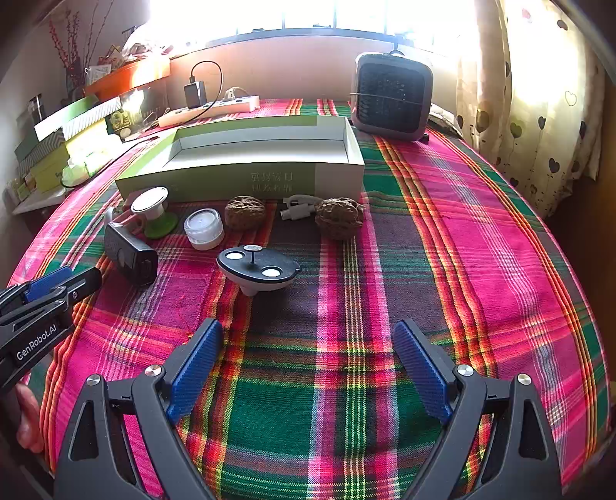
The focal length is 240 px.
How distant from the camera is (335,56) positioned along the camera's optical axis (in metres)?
0.46

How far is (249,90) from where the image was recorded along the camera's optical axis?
548 millimetres

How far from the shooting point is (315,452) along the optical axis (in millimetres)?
77

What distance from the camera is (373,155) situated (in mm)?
260

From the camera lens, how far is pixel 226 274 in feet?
0.38

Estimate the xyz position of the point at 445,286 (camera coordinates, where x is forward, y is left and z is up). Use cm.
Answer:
(13.4, -9.0, -1.9)

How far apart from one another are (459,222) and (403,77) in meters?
0.22

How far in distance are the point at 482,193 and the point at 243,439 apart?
31.7 cm

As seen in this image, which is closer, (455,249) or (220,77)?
(455,249)

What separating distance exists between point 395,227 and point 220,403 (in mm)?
165

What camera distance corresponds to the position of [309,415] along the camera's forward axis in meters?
0.09

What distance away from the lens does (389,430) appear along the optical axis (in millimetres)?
81

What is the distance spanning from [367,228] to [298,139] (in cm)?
18.6

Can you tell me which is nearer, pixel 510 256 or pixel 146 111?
pixel 510 256

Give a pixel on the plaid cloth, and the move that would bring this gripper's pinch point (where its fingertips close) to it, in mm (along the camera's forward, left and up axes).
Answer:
[481, 269], offset (13, -130, 28)

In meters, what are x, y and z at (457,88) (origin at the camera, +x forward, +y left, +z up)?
(0.372, -0.366, 0.410)

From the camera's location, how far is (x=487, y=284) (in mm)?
133

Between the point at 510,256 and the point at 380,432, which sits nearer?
the point at 380,432

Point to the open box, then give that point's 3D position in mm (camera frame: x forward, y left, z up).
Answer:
(246, 169), at (173, 47, 69)
